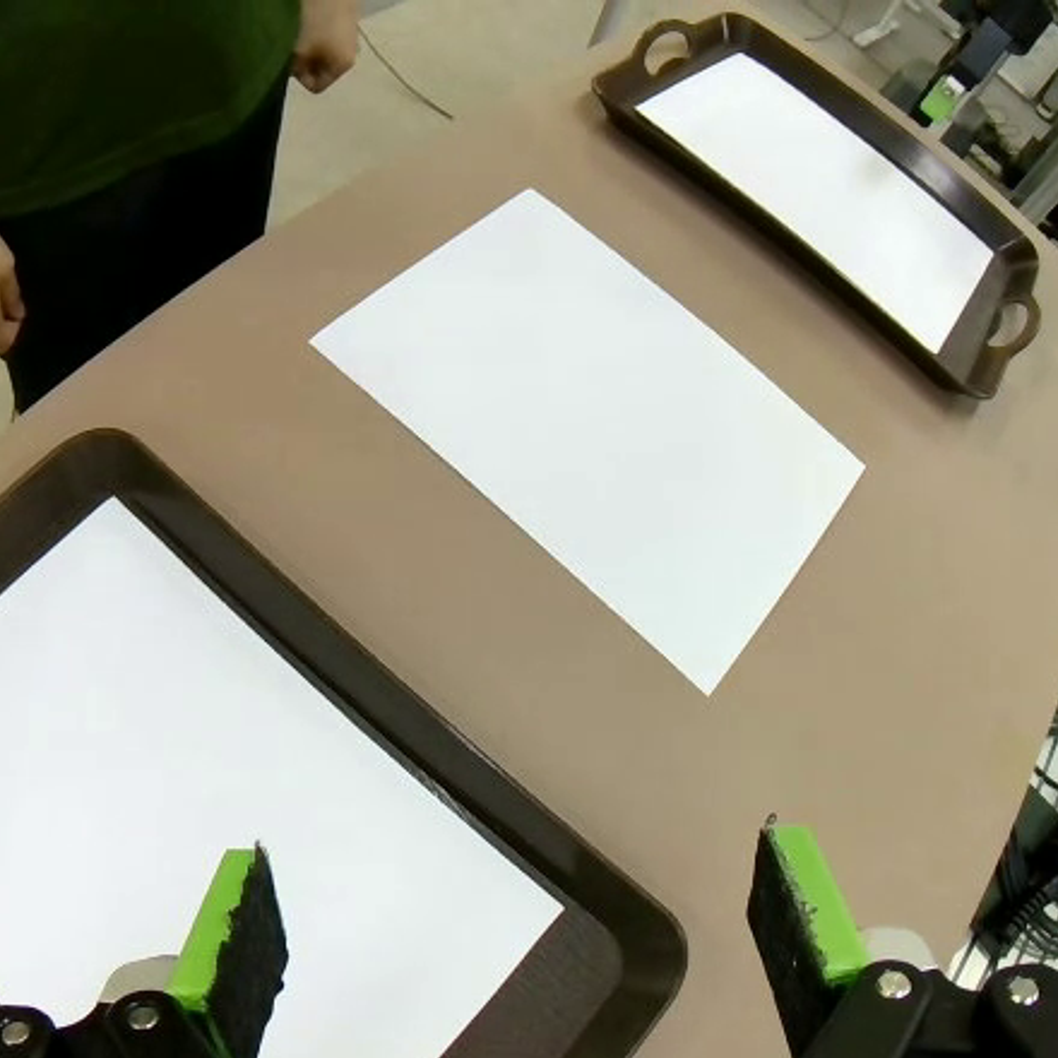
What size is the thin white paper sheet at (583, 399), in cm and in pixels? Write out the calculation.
Real size: about 29.5 cm
Edge pixels: (424, 258), (787, 581)
Size in pixels = sqrt((787 - 424)^2 + (581 - 258)^2) = 486 px
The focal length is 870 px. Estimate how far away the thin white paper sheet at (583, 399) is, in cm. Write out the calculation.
Depth = focal length * real size / size in pixels = 870 * 29.5 / 486 = 52.8 cm
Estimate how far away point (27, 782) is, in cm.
35.4
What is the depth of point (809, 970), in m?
0.107
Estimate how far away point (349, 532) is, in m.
0.439
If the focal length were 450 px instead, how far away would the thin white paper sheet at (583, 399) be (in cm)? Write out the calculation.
Depth = focal length * real size / size in pixels = 450 * 29.5 / 486 = 27.3 cm
